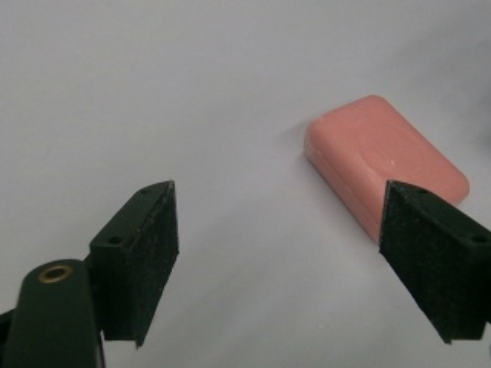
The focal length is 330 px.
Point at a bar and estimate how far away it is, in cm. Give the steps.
Location: (385, 161)
Edges: (340, 198), (421, 134)
Apparent span = √((421 - 340)² + (198 - 134)²) = 103 px
Actual span ≈ 5.5 cm
Depth = focal length · actual span / apparent span = 330 · 5.5 / 103 = 17.6 cm
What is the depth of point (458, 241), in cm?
7.0
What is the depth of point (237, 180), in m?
0.19
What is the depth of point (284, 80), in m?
0.23
